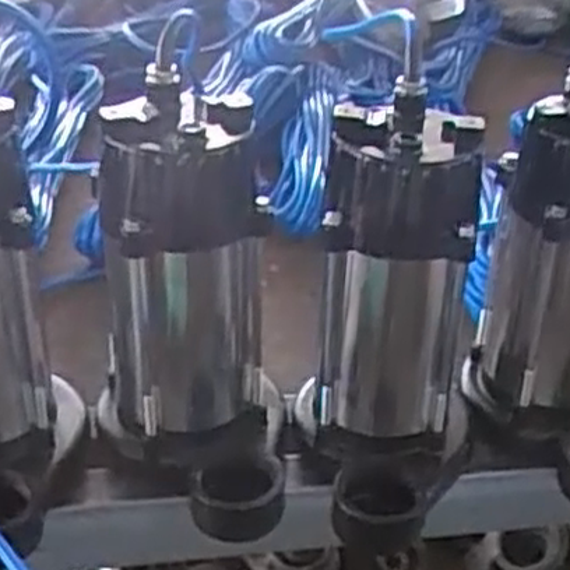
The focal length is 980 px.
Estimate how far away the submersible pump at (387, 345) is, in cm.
57.9
